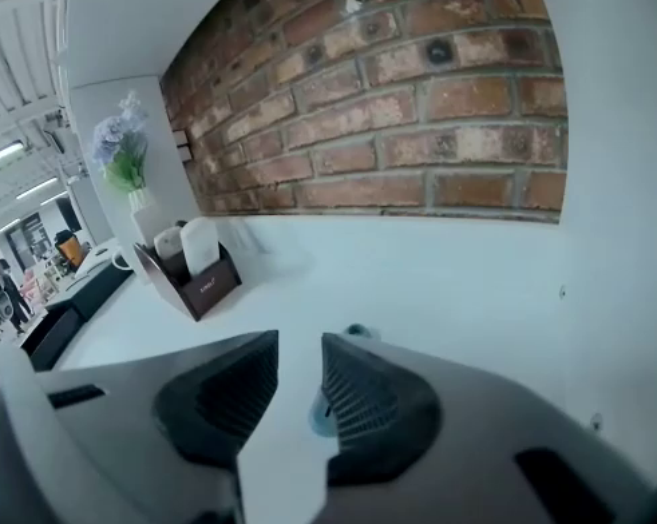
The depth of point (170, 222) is 11.9 inches.
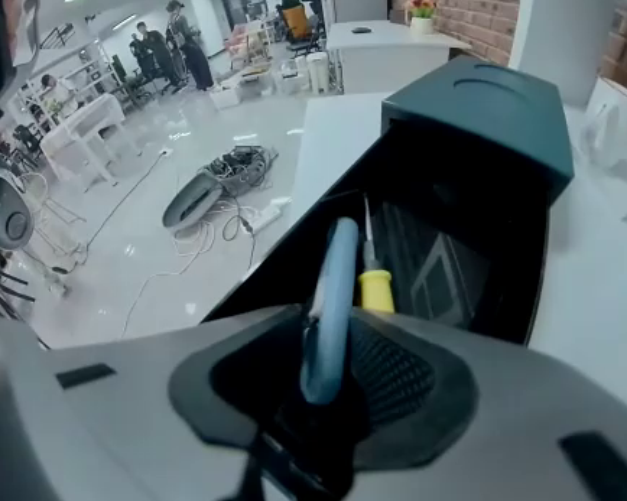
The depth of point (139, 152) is 79.5 inches.
